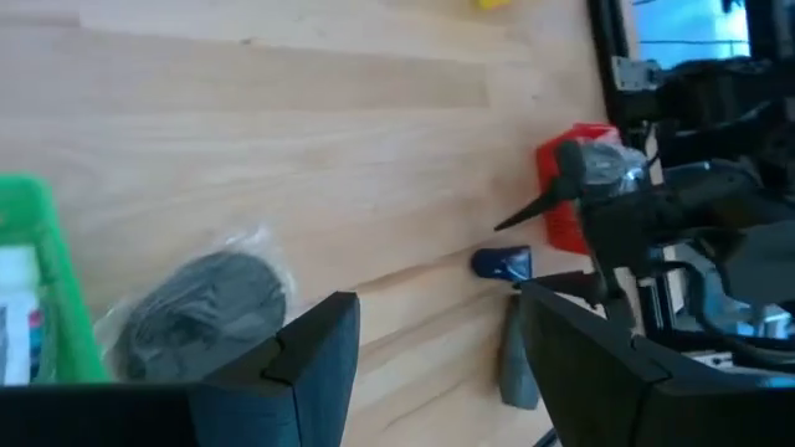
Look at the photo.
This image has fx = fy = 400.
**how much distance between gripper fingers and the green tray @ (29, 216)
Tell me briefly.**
185 mm in a straight line.

